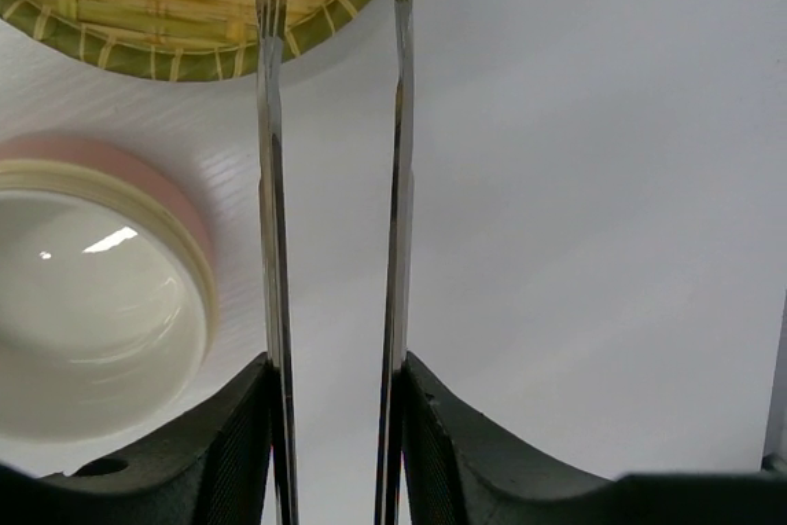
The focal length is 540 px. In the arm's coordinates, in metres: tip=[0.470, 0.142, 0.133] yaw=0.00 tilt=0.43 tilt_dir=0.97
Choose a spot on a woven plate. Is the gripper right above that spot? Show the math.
Woven plate: pixel (107, 10)
Spot straight below the gripper: (273, 212)
Offset right in the picture: about -0.054 m
Offset up in the picture: about 0.082 m
Picture right, in the arm's axes = (cos(yaw), sin(yaw)) = (cos(0.00), sin(0.00)) = (1.000, 0.000)
Picture up, in the arm's axes = (-sin(yaw), cos(yaw)) = (0.000, 1.000)
Move = offset right * picture right + offset up * picture up = -0.054 * (1.000, 0.000) + 0.082 * (0.000, 1.000) = (-0.054, 0.082) m
Target = tip + move = (0.470, 0.142) + (-0.054, 0.082) = (0.416, 0.224) m
Distance to move = sqrt((-0.054)^2 + 0.082^2) = 0.098 m
Lined up (within 0.02 m)? 0.098 >= 0.02, so no
